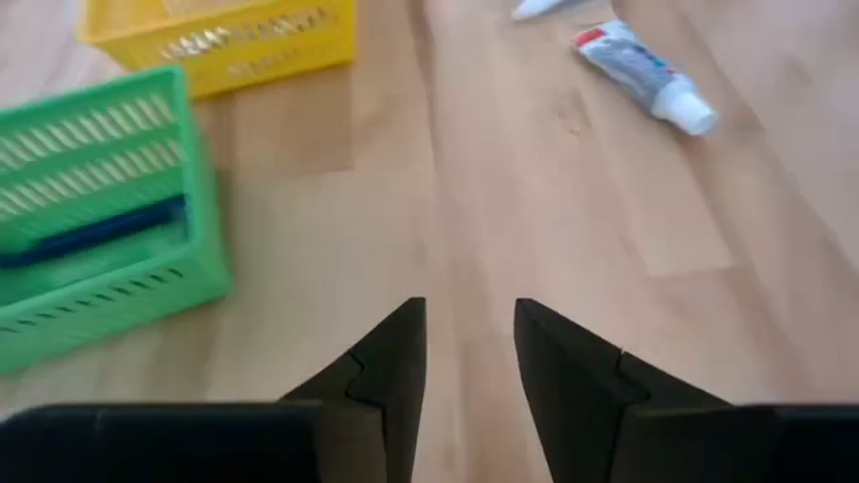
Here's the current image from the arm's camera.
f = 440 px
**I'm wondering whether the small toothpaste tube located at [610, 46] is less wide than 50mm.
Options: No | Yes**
Yes

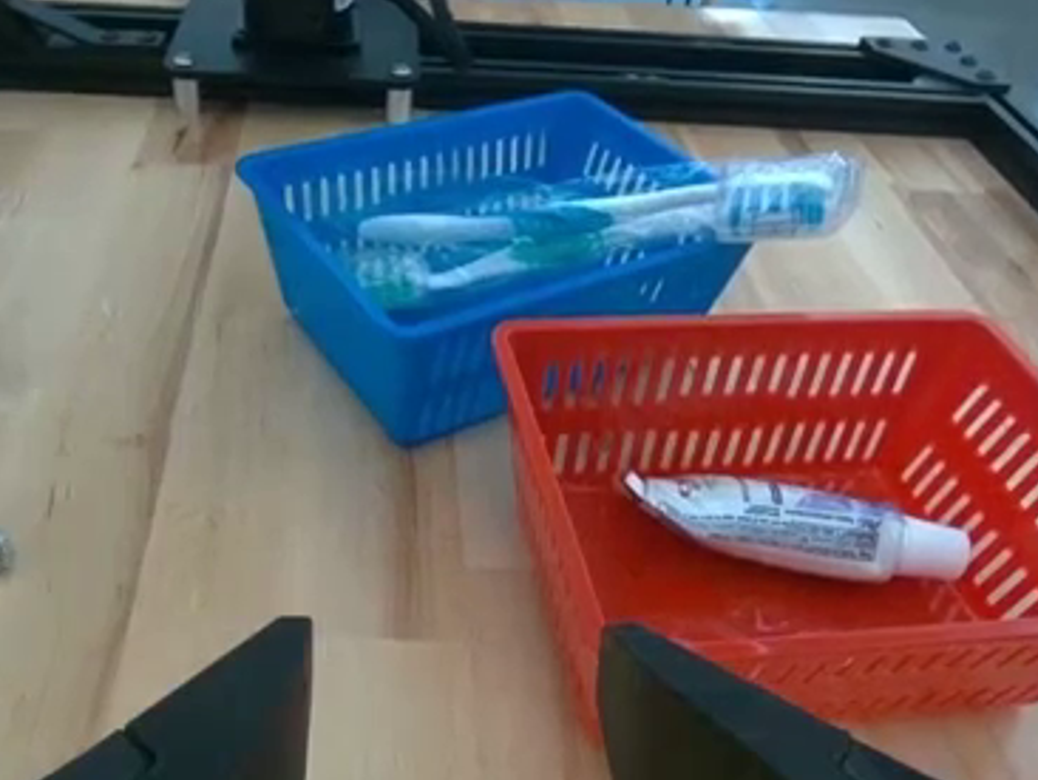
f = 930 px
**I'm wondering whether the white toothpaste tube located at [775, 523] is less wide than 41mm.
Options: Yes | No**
Yes

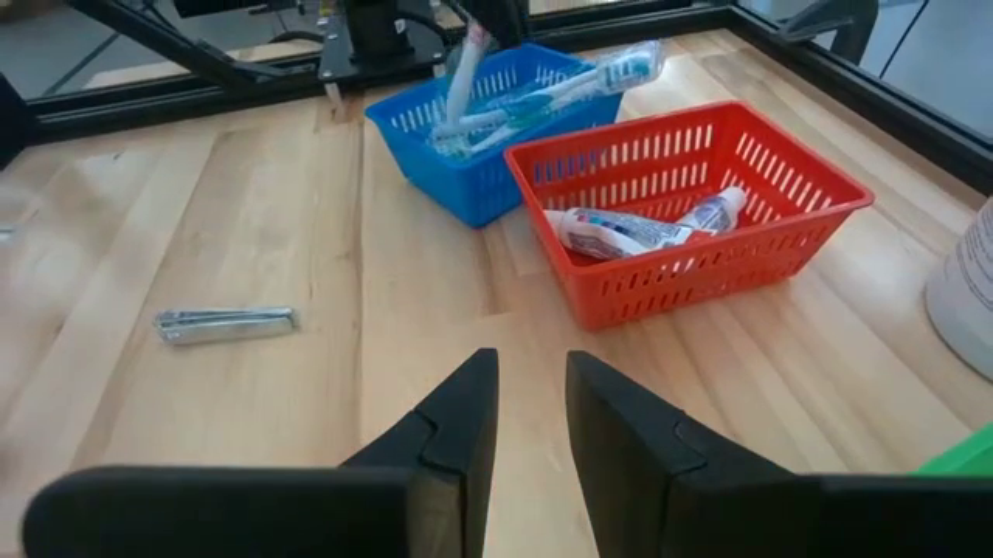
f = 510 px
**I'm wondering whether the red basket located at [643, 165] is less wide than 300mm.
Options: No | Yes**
Yes

